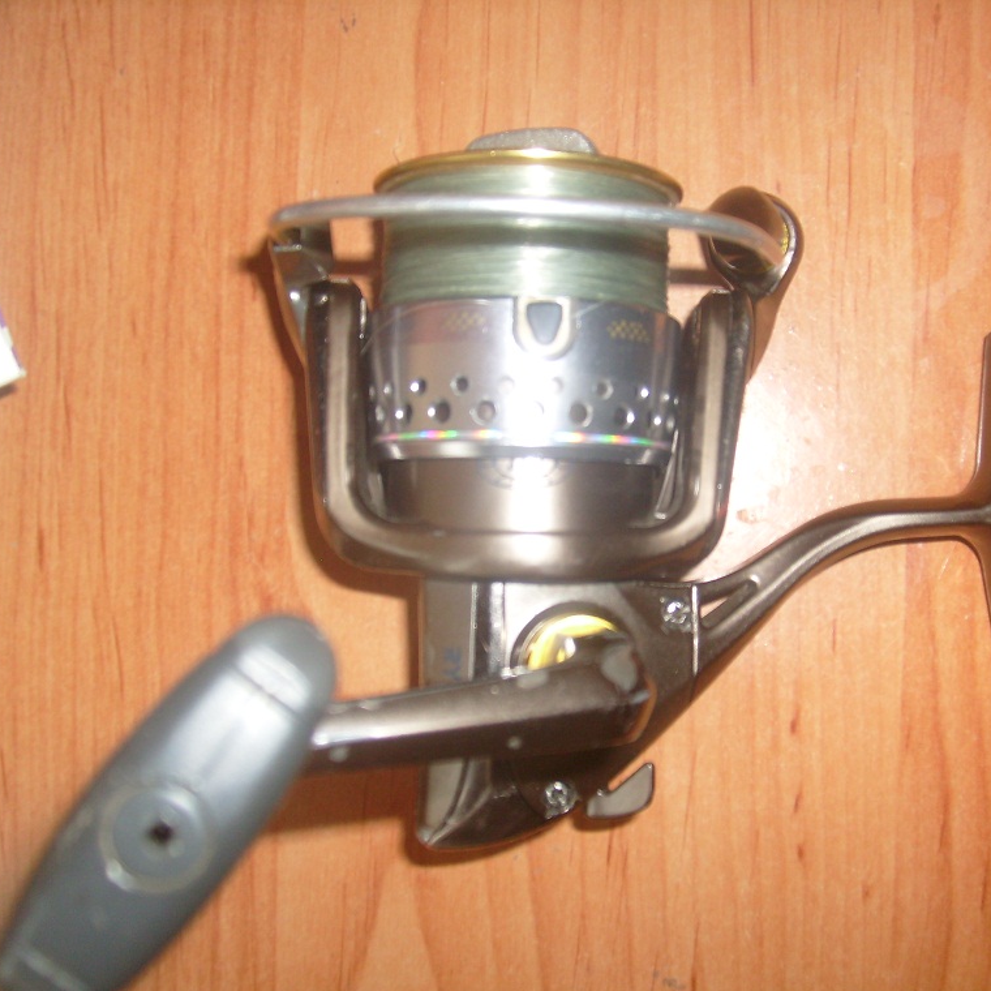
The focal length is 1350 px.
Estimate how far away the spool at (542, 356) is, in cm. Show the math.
Edges: (521, 129), (521, 534)
True span ≈ 6.6 cm
Span in the image = 534 - 129 = 405 px
Depth = focal length · true span / span in the image = 1350 · 6.6 / 405 = 22.0 cm
